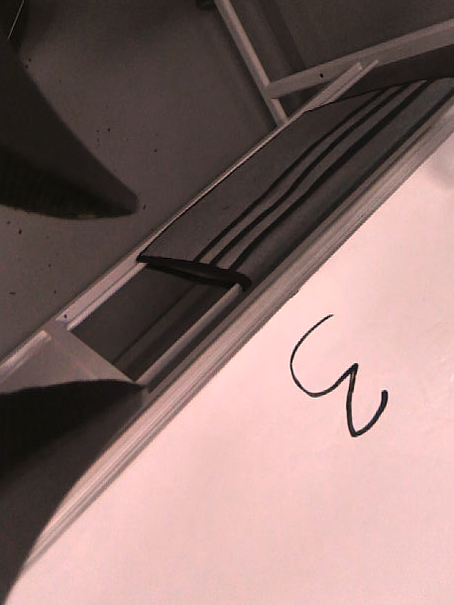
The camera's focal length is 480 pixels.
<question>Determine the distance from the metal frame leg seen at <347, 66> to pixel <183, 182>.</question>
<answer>roughly 45.6 cm</answer>
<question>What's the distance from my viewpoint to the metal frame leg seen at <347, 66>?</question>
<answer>roughly 95.7 cm</answer>
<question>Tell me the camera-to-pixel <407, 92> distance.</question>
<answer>roughly 61.9 cm</answer>
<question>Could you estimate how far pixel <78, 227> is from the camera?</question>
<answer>roughly 108.8 cm</answer>
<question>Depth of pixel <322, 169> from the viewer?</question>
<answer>roughly 57.3 cm</answer>
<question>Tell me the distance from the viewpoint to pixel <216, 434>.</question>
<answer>roughly 31.3 cm</answer>
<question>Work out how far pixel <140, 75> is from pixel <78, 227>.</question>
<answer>roughly 37.5 cm</answer>
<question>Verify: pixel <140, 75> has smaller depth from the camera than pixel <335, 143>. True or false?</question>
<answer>false</answer>
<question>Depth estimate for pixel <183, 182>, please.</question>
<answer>roughly 120.6 cm</answer>
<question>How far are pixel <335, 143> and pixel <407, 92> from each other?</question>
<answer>roughly 11.9 cm</answer>
